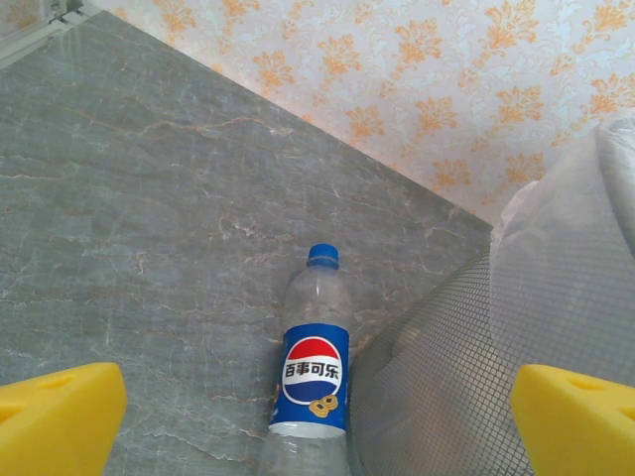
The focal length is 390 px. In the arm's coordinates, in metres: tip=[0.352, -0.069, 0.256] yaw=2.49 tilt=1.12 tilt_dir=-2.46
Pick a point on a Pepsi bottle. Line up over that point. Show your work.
Pepsi bottle: pixel (305, 443)
Spot straight below the gripper: (171, 468)
Offset right in the image ≈ 0.095 m
Offset up in the image ≈ 0.019 m
Image right, in the arm's axes = (cos(yaw), sin(yaw)) = (cos(2.49), sin(2.49)) = (-0.795, 0.606)
Image up, in the arm's axes = (-sin(yaw), cos(yaw)) = (-0.606, -0.795)
Move = offset right × image right + offset up × image up = 0.095 × (-0.795, 0.606) + 0.019 × (-0.606, -0.795) = (-0.087, 0.042) m
Goal = tip + move = (0.352, -0.069) + (-0.087, 0.042) = (0.265, -0.027) m
Distance to move = √((-0.087)² + 0.042²) = 0.097 m
Lined up already (within 0.02 m)? 0.097 ≥ 0.02, so no
